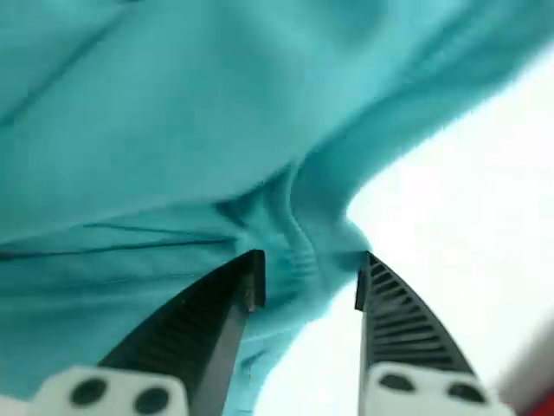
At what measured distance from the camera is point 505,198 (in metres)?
0.145

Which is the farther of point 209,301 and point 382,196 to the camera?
point 382,196

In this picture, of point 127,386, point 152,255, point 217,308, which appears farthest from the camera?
point 152,255

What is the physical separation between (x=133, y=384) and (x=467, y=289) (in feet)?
0.414

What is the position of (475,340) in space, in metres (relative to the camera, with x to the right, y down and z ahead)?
(0.075, 0.052, 0.156)

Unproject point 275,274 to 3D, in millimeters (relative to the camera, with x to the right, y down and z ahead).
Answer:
(-4, 23, 137)

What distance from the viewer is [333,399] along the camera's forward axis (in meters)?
0.158

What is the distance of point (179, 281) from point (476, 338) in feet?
0.385

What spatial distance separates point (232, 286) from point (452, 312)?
92 millimetres

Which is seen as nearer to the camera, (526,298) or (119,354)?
(119,354)

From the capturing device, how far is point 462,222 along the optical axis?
14.6 cm

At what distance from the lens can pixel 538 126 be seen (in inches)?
5.49

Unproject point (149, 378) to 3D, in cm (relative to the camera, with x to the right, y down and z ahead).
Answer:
(-2.6, 3.2, 7.4)

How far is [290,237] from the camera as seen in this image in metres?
0.134

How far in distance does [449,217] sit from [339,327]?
5.9 centimetres

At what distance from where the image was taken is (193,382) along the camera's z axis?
7.8 centimetres

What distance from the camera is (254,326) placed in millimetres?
137

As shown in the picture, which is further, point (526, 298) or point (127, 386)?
point (526, 298)

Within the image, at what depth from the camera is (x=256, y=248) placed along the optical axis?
0.443 feet

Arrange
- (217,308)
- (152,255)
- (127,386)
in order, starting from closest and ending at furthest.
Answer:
(127,386) < (217,308) < (152,255)

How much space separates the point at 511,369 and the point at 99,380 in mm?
156

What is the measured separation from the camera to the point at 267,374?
15.4 cm
